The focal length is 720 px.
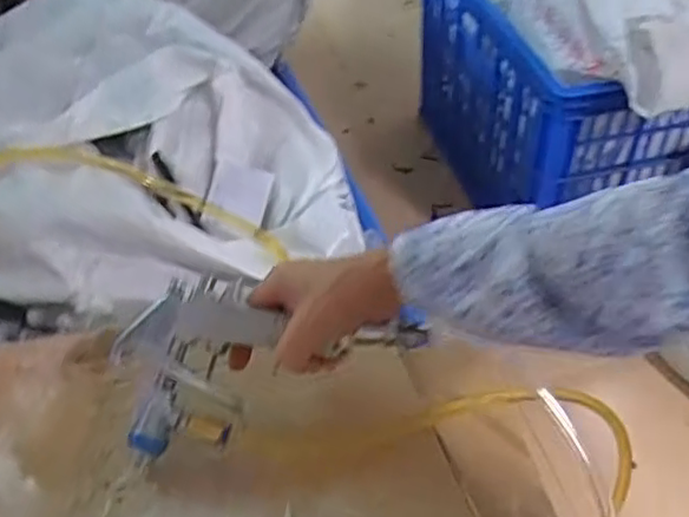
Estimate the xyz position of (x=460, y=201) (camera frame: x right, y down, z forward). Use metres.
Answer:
(0.289, -0.142, 1.796)

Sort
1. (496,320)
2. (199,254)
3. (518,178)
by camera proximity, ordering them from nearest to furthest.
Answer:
(496,320) < (199,254) < (518,178)

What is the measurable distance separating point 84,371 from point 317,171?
0.343 m

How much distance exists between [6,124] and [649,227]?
68.2cm

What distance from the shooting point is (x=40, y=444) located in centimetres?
50.0

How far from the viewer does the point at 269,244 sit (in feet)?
2.391

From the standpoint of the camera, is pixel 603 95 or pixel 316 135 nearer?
pixel 316 135

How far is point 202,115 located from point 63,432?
393mm

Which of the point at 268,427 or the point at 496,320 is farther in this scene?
the point at 268,427

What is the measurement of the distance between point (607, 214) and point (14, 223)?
1.672ft

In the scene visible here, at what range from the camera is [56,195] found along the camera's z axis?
653 mm

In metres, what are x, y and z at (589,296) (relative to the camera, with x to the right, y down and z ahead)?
(0.139, 0.022, 0.411)

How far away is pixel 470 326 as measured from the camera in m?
0.443

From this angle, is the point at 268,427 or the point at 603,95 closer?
the point at 268,427

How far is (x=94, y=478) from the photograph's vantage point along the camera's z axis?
1.645ft

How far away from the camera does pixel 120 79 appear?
29.15 inches

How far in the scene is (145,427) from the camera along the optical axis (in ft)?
1.584

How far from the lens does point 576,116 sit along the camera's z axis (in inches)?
49.02

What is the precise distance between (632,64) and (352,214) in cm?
57.3

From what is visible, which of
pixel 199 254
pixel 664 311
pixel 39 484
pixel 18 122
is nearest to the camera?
pixel 664 311

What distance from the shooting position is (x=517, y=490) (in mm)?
516

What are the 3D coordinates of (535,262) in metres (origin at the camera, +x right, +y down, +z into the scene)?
(0.112, 0.002, 0.423)

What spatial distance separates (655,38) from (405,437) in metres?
0.890
